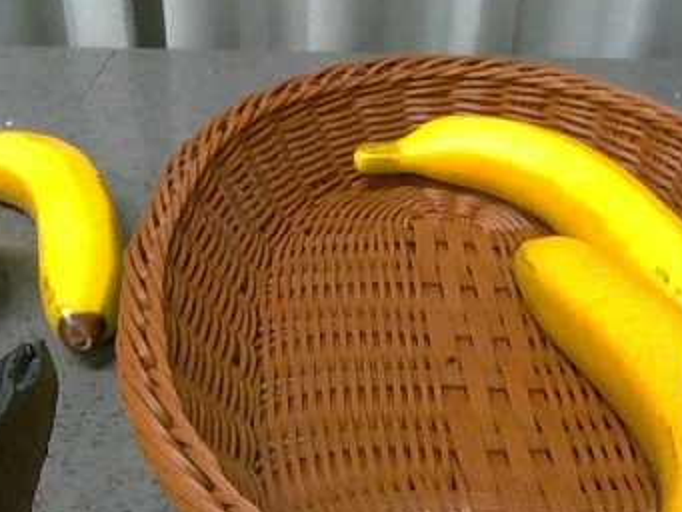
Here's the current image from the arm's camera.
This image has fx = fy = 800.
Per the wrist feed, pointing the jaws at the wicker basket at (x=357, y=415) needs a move down.
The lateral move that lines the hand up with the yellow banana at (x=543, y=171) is 111 mm to the right.
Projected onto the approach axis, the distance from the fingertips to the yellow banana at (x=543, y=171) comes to 252 mm.
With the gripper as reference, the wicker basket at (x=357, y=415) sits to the right.
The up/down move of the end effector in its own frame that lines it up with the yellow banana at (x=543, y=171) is 115 mm down.
